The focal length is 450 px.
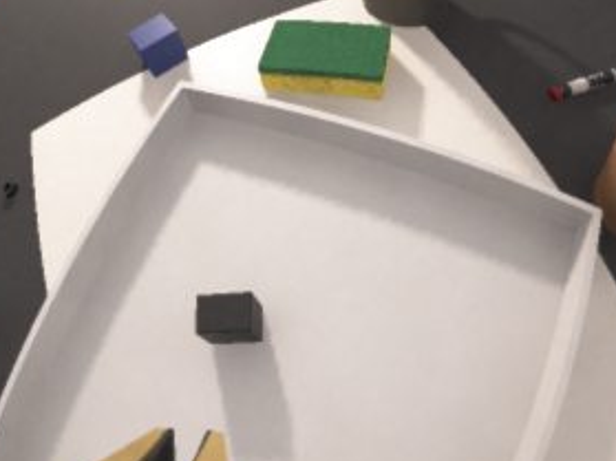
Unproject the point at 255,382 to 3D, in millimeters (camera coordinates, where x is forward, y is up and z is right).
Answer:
(229, -81, -28)

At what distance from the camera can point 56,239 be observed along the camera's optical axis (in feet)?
0.94

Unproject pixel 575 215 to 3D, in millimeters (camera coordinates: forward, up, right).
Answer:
(232, 12, 155)

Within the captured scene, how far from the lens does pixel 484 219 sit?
10.07 inches

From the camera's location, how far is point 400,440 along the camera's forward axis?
20.9 centimetres

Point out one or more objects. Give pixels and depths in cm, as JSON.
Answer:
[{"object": "pen", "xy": [583, 84], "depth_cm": 29.0}, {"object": "sponge", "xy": [325, 58], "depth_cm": 29.5}, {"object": "tray", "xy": [343, 380], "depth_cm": 22.5}, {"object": "block", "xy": [228, 318], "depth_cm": 21.7}]

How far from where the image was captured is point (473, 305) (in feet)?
0.77

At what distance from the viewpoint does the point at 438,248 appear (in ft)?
0.82

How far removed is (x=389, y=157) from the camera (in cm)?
27.3

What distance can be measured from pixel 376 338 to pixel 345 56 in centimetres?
18.7

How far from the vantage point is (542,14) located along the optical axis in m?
0.34

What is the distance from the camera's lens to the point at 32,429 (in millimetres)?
227
